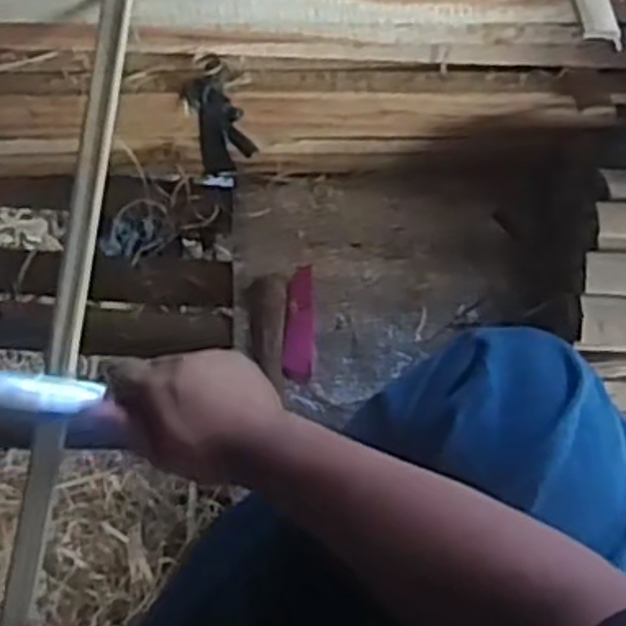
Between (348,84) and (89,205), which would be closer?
(89,205)

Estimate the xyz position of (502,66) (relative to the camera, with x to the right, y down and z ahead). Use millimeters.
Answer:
(150, -196, 744)

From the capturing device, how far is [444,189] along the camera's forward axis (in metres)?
0.817

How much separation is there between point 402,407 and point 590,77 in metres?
0.352

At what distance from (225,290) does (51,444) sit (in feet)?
0.722

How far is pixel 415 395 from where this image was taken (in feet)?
1.931

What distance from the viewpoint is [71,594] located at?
102.1cm

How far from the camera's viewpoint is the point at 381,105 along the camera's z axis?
737 millimetres

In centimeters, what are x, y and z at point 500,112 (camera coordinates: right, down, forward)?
(15.1, -16.2, 75.5)

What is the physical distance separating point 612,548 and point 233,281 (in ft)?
1.262

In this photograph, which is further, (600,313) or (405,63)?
(405,63)

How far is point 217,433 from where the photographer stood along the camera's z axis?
0.582 metres

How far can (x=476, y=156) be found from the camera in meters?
0.803

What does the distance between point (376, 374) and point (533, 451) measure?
8.22 inches

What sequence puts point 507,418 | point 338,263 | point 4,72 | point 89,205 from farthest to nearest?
point 338,263 > point 4,72 > point 89,205 > point 507,418

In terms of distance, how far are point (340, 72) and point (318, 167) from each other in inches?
3.35

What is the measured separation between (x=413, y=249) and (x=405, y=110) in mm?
120

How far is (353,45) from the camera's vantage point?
2.345 ft

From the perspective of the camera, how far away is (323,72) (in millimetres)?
742

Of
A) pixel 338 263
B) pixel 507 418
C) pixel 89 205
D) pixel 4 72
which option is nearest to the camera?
pixel 507 418

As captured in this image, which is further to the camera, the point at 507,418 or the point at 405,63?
the point at 405,63

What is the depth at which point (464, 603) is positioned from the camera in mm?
471

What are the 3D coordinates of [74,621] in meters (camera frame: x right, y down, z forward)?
(-0.264, 0.342, 1.020)
